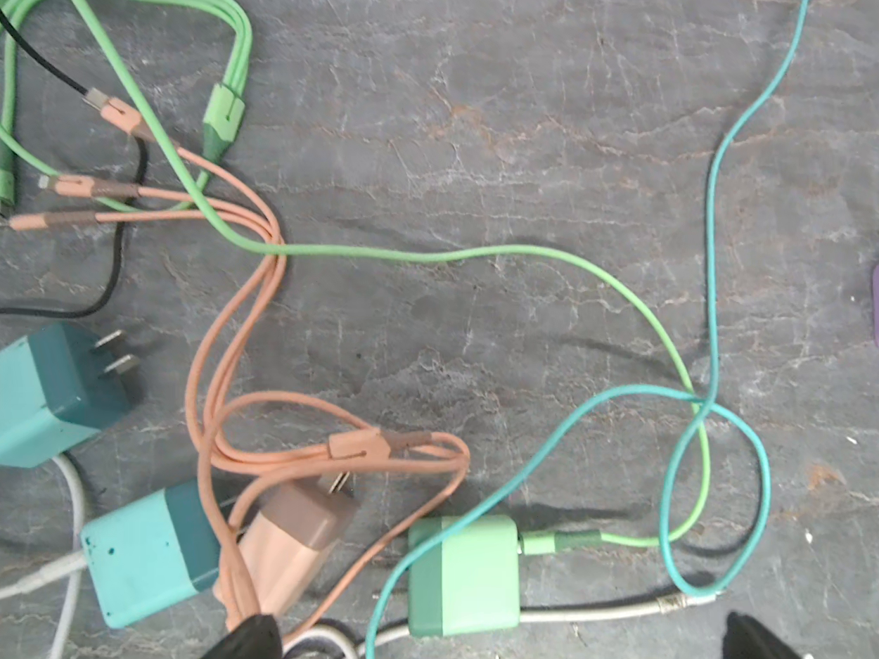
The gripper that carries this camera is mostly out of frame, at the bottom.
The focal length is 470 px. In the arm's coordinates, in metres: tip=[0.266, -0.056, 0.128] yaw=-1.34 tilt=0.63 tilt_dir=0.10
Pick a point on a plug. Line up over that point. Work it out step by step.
Plug: at (44, 395)
Where the gripper would land: (472, 539)
Offset right in the picture: about -0.168 m
Offset up in the picture: about 0.055 m
Picture right, in the arm's axes = (cos(yaw), sin(yaw)) = (cos(-1.34), sin(-1.34)) = (0.229, -0.973)
Picture up, in the arm's axes = (-sin(yaw), cos(yaw)) = (0.973, 0.229)
Move = offset right * picture right + offset up * picture up = -0.168 * (0.229, -0.973) + 0.055 * (0.973, 0.229) = (0.015, 0.176) m
Goal = tip + move = (0.266, -0.056) + (0.015, 0.176) = (0.281, 0.120) m
Distance to move = sqrt(0.015^2 + 0.176^2) = 0.177 m
Lined up before the move (within 0.02 m)? 0.177 >= 0.02, so no
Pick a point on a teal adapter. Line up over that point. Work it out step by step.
Teal adapter: at (152, 547)
Where the gripper would land: (472, 539)
Offset right in the picture: about -0.124 m
Offset up in the picture: about 0.000 m
Picture right, in the arm's axes = (cos(yaw), sin(yaw)) = (cos(-1.34), sin(-1.34)) = (0.229, -0.973)
Picture up, in the arm's axes = (-sin(yaw), cos(yaw)) = (0.973, 0.229)
Move = offset right * picture right + offset up * picture up = -0.124 * (0.229, -0.973) + 0.000 * (0.973, 0.229) = (-0.028, 0.121) m
Goal = tip + move = (0.266, -0.056) + (-0.028, 0.121) = (0.238, 0.065) m
Distance to move = sqrt((-0.028)^2 + 0.121^2) = 0.124 m
Lined up before the move (within 0.02 m)? 0.124 >= 0.02, so no
